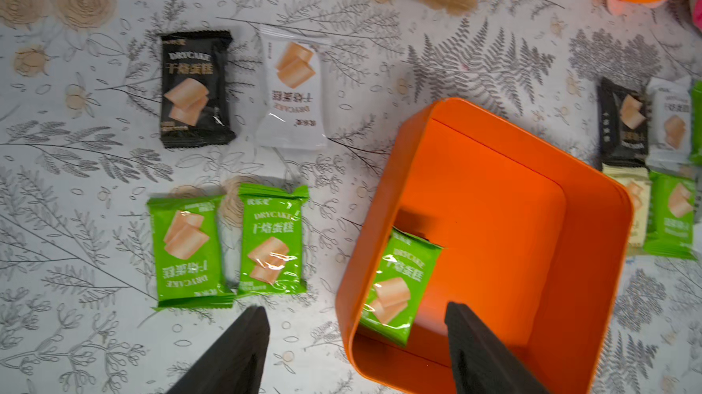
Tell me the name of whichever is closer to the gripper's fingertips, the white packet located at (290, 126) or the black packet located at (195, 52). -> white packet
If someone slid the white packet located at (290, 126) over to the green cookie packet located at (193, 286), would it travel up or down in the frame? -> down
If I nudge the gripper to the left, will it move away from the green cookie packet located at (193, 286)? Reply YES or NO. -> NO
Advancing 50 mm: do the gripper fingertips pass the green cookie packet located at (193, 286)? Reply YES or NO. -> NO
